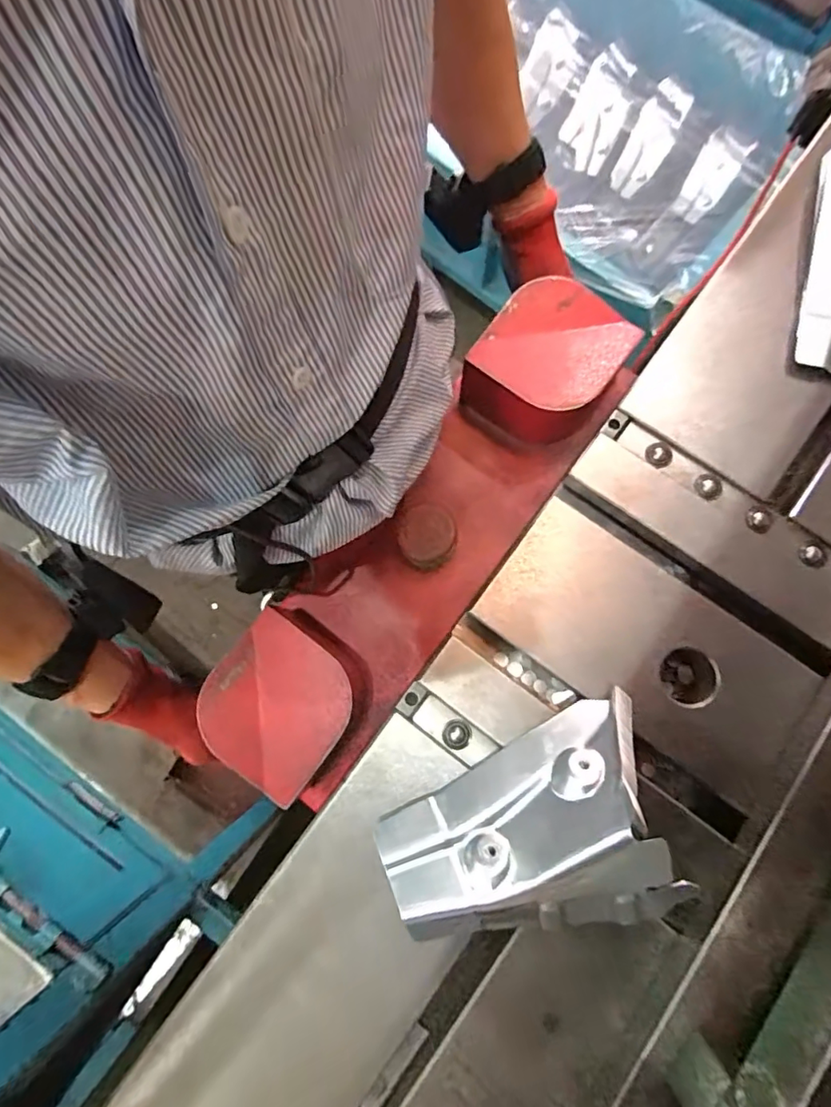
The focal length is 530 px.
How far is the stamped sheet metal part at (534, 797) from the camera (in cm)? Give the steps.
Endpoints: (388, 884), (638, 795)
Actual size ≈ 19.0 cm
Apparent size = √((638 - 388)² + (884 - 795)²) = 265 px
Distance from the camera = focal length × actual size / apparent size = 530 × 19.0 / 265 = 38.0 cm
